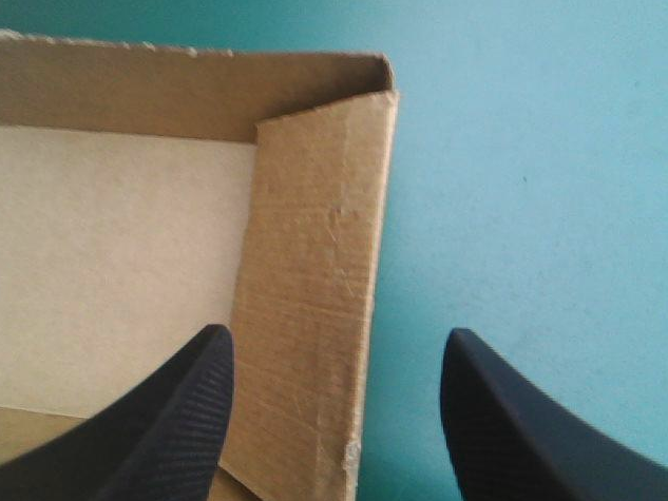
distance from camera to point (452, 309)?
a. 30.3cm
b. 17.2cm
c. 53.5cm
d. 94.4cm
a
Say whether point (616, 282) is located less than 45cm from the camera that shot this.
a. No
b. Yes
b
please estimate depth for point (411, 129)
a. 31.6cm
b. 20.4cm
a
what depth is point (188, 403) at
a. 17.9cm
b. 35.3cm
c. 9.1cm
c
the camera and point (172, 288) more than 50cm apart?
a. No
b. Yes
a
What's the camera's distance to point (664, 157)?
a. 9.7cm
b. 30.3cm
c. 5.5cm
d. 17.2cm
b
